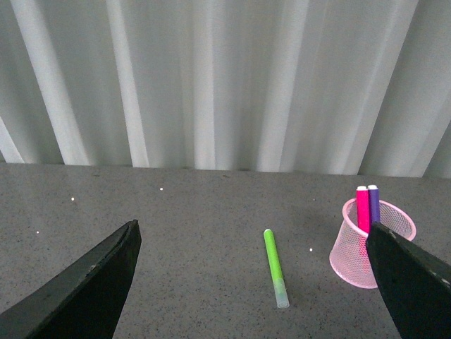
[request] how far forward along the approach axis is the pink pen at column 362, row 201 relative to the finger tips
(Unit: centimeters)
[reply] 21.2
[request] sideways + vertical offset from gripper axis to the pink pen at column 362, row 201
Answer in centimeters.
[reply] 16.5 to the right; 13.9 down
